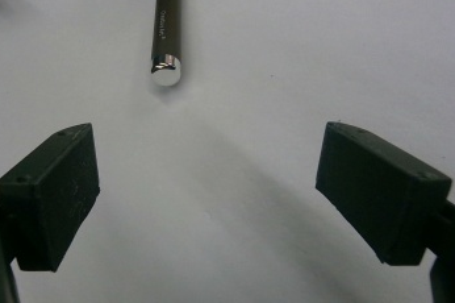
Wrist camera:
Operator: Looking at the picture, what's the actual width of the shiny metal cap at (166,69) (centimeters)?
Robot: Maybe 1.7 centimetres.
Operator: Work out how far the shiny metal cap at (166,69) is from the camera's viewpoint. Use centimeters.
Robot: Estimated at 16.7 centimetres.
